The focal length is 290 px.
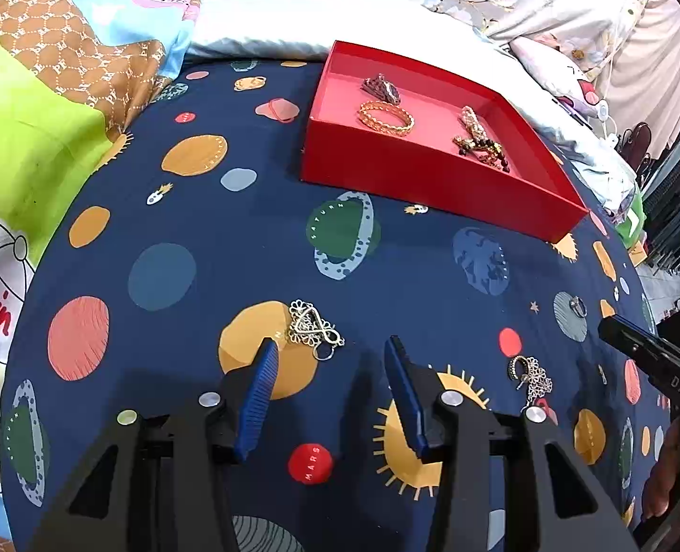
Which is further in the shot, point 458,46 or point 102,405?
point 458,46

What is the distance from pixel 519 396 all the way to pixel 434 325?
7.4cm

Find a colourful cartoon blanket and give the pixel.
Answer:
(45, 102)

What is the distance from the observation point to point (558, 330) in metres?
0.17

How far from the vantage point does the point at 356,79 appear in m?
0.31

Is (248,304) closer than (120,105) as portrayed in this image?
Yes

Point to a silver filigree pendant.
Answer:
(313, 329)

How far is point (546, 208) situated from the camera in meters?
0.18

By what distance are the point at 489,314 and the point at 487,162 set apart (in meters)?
0.18

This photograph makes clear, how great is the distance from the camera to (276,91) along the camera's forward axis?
0.847ft

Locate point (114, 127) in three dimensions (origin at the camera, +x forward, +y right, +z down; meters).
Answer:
(0.187, -0.213, -0.140)

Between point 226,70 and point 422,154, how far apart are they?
11.62 inches

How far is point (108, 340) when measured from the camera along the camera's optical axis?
110 mm

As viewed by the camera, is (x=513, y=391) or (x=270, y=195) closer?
(x=513, y=391)

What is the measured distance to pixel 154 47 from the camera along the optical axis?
19.5 centimetres

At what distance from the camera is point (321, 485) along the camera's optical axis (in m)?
0.10

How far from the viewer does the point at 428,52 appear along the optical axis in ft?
1.25

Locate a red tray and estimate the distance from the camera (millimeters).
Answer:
(425, 182), 181 millimeters

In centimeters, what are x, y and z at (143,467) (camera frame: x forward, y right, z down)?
(5.1, -5.1, 5.1)

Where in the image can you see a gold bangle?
(385, 118)

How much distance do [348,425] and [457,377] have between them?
0.06 metres
